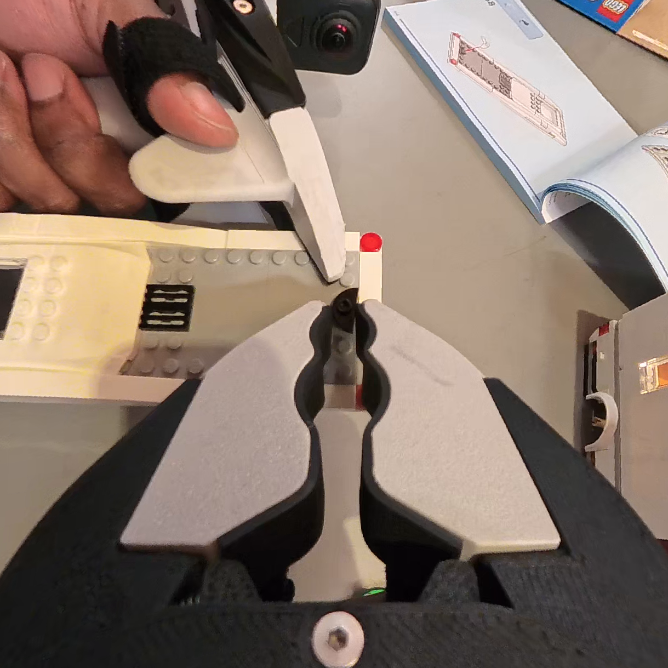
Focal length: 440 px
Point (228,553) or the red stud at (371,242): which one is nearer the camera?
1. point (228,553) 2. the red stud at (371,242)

1.

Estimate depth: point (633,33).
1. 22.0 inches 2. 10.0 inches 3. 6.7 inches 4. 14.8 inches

4.

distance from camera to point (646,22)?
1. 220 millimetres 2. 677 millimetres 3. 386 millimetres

3.

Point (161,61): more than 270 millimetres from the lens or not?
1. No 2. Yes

1.

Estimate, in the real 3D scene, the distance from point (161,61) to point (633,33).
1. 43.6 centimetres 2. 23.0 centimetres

1.

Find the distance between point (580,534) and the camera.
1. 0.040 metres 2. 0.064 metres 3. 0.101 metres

2.

